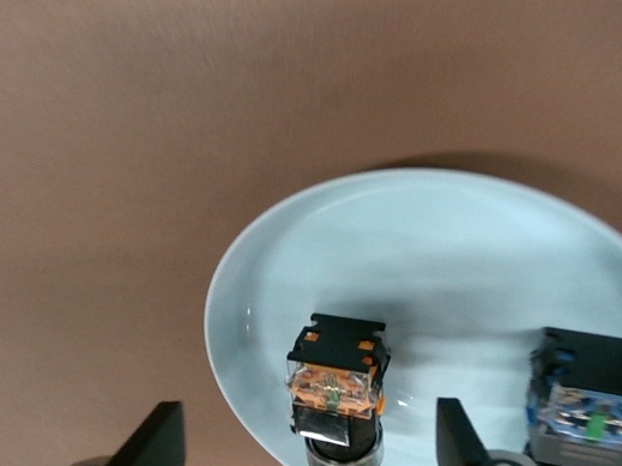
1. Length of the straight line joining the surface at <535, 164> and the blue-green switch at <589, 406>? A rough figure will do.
Around 81 millimeters.
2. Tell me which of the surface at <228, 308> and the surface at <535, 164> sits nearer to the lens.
The surface at <535, 164>.
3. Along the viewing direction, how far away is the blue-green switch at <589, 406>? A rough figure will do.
Around 145 millimeters.
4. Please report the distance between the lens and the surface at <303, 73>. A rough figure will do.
Around 153 millimeters.
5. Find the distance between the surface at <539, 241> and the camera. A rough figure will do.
Around 150 millimeters.
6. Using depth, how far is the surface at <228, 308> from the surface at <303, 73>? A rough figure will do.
Around 101 millimeters.
